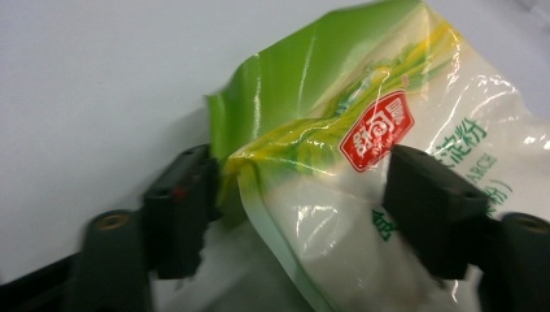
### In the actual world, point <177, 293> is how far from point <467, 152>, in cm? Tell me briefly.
Roughly 10.6 cm.

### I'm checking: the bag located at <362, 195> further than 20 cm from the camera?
No

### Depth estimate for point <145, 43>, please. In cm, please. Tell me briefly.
That's 13.5 cm.

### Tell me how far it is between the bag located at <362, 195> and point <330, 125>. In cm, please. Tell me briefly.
Best guess: 2.6 cm.

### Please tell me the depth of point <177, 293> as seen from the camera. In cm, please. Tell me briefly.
Looks like 8.6 cm.

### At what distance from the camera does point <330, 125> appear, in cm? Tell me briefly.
About 9.0 cm from the camera.

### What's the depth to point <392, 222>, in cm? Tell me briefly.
9.4 cm or so.

